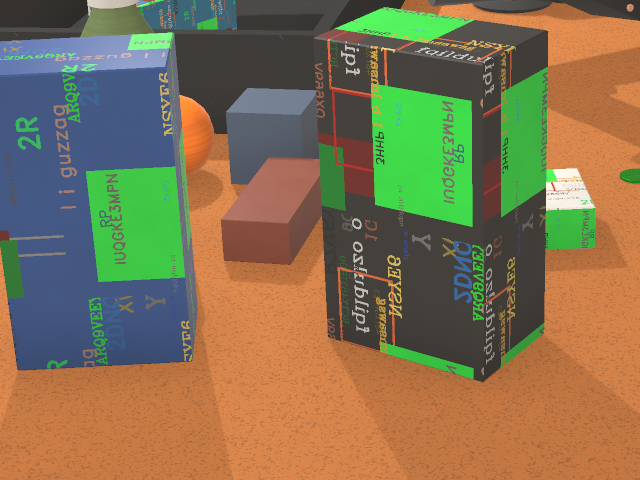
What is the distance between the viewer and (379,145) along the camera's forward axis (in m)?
0.77

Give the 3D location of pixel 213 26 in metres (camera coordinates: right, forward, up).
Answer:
(-0.084, 1.240, 0.169)

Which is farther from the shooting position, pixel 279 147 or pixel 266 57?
pixel 266 57

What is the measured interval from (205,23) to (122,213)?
0.48 meters

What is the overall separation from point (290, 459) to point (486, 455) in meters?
0.09

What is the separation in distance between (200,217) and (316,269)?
11.4 cm

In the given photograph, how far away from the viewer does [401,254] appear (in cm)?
78.2

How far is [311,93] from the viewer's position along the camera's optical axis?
1.05m

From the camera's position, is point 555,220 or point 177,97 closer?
point 177,97

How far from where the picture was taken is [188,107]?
1035 mm

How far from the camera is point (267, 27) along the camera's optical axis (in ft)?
4.53

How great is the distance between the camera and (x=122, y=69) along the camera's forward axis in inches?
29.58

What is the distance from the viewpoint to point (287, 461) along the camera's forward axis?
0.72 metres

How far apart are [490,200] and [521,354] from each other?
3.97 inches

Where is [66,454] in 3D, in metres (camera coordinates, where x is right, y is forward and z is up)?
(-0.119, 0.736, -0.101)

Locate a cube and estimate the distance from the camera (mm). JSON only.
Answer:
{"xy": [270, 129], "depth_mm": 1023}

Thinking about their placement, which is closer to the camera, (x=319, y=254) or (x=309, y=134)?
(x=319, y=254)

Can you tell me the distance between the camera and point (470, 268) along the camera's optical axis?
2.492 feet
